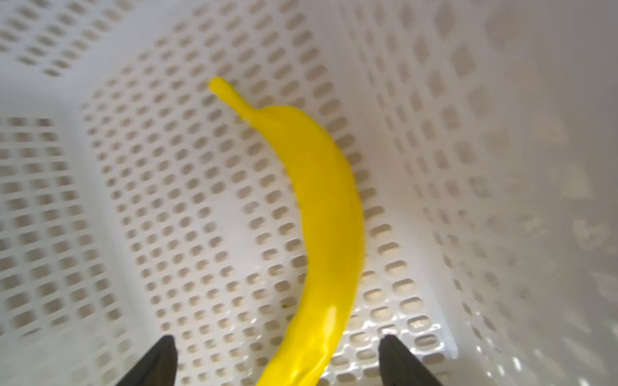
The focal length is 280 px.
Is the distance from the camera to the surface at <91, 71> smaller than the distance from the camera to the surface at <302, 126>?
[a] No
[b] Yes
[a] No
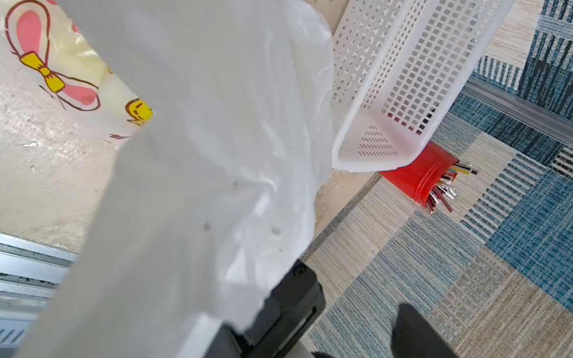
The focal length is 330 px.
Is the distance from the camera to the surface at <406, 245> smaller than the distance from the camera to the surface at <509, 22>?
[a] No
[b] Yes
[a] No
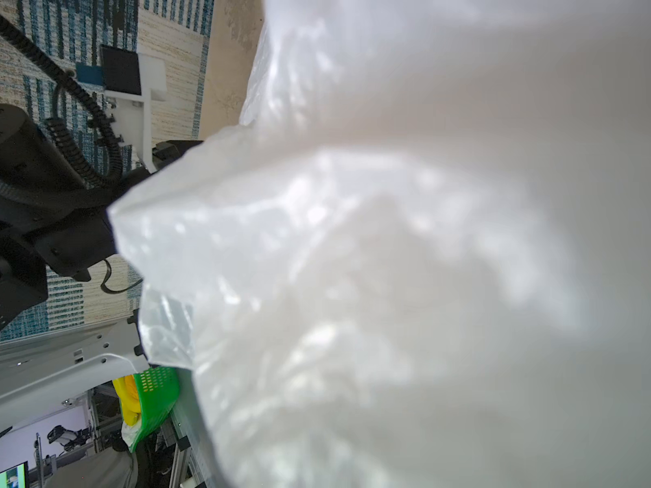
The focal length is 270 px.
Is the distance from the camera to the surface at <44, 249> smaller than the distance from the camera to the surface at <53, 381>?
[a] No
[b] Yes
[b] Yes
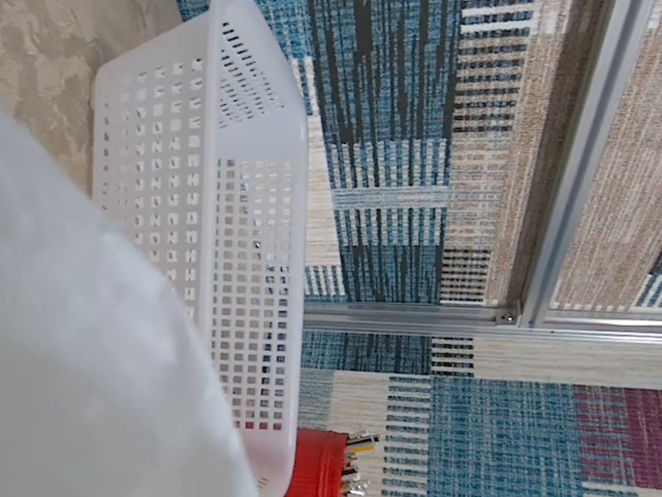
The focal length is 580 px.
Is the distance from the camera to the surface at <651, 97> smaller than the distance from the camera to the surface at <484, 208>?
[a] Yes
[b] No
[a] Yes
